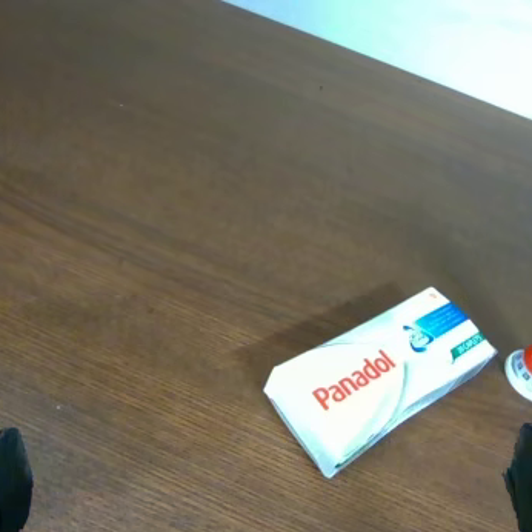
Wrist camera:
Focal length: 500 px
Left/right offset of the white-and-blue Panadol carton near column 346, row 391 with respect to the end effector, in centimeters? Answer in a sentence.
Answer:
The left/right gap between the gripper fingers and the white-and-blue Panadol carton near column 346, row 391 measures 3.4 centimeters right.
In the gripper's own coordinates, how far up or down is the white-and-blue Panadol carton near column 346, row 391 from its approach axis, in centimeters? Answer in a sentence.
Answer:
The TCP, moving up or down in the gripper's own frame to center on the white-and-blue Panadol carton near column 346, row 391, needs to go 7.6 centimeters down.
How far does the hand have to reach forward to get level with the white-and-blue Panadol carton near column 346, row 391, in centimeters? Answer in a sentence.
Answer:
Along where the gripper points, the separation between its tips and the white-and-blue Panadol carton near column 346, row 391 is 11.3 centimeters.
